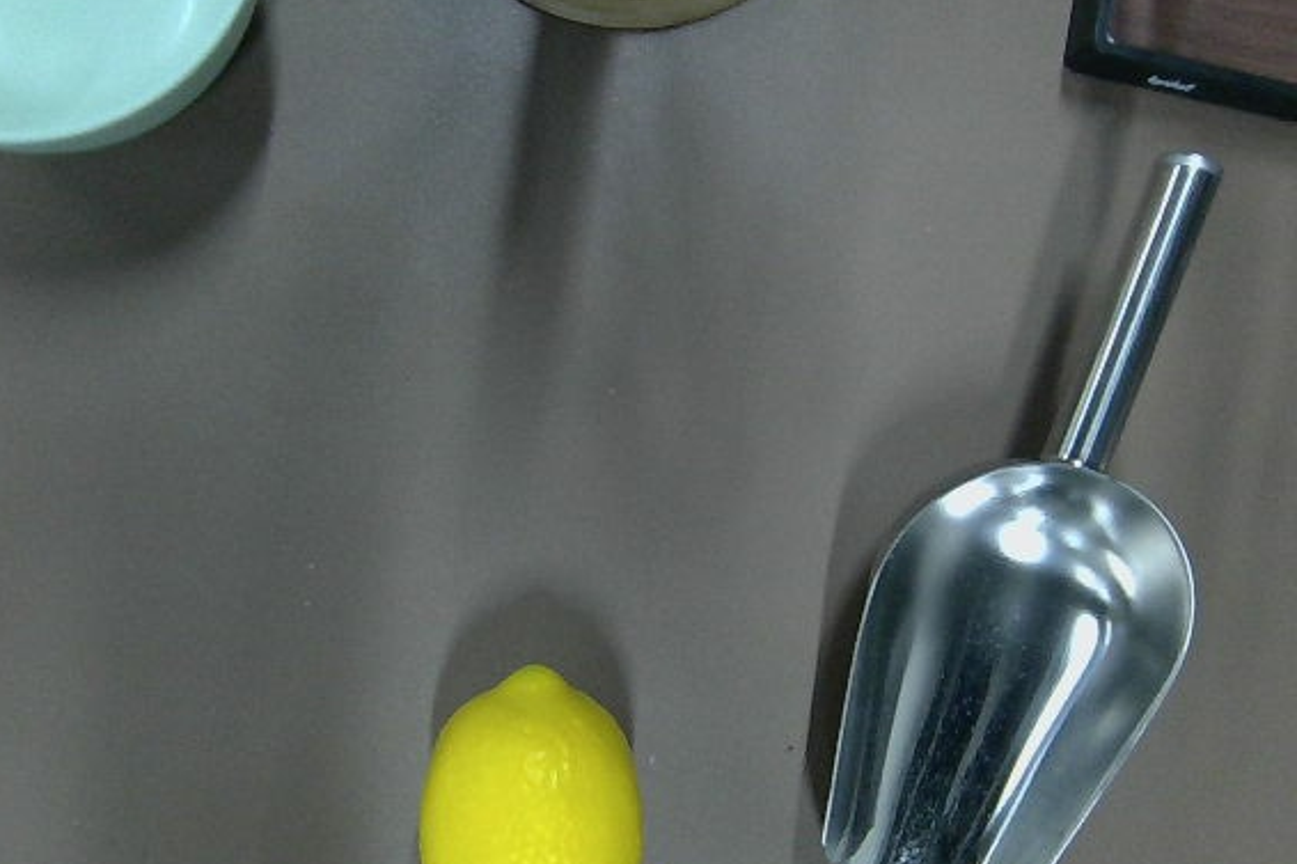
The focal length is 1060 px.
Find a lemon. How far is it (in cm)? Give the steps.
Location: (530, 803)
Endpoints: (420, 831), (642, 831)
Size in pixels = 642 - 420 = 222 px
Real size ≈ 6.2 cm
Depth = focal length · real size / size in pixels = 1060 · 6.2 / 222 = 29.6 cm
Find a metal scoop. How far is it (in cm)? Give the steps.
Location: (1030, 610)
Endpoints: (973, 480), (1190, 625)
Size in pixels = √((1190 - 973)² + (625 - 480)²) = 261 px
Real size ≈ 7.9 cm
Depth = focal length · real size / size in pixels = 1060 · 7.9 / 261 = 32.1 cm
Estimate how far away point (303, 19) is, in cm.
33.9
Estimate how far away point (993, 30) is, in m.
0.357
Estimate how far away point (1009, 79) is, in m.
0.357
